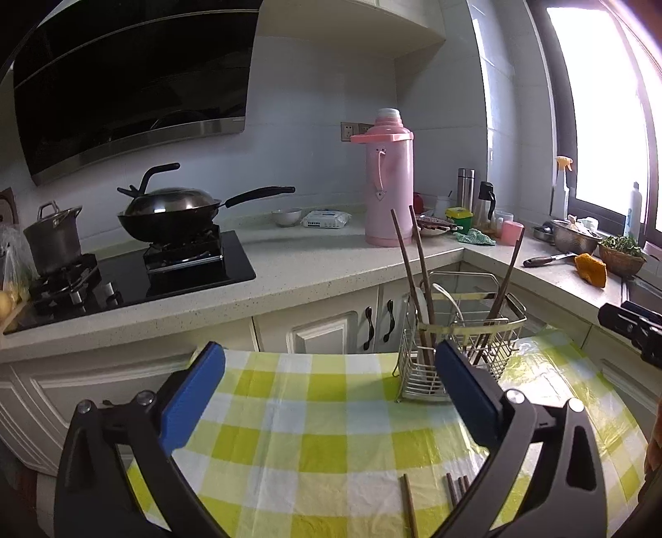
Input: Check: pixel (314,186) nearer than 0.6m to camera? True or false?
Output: false
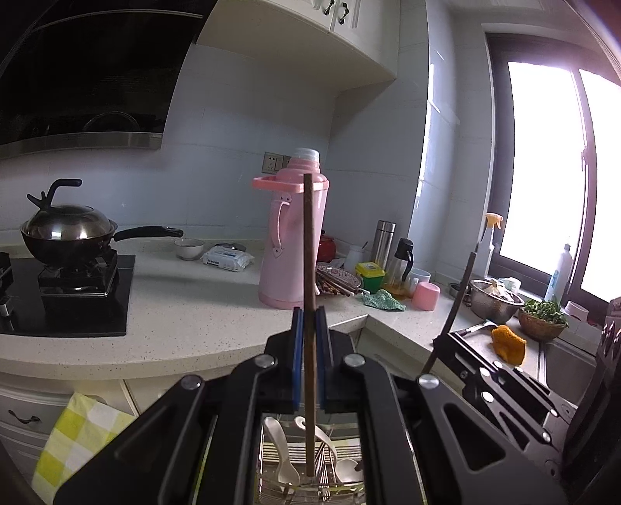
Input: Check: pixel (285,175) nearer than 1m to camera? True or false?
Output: true
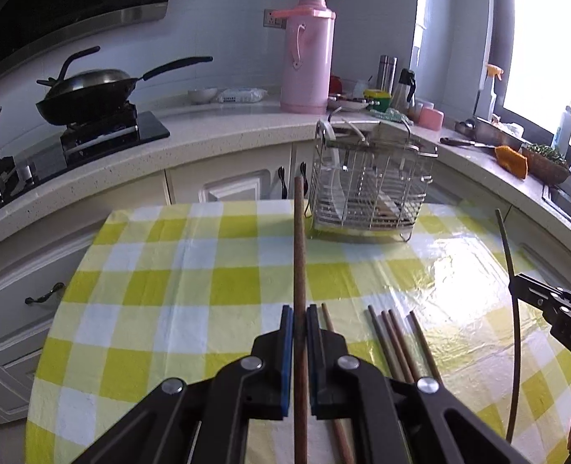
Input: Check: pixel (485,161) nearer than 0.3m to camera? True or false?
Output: false
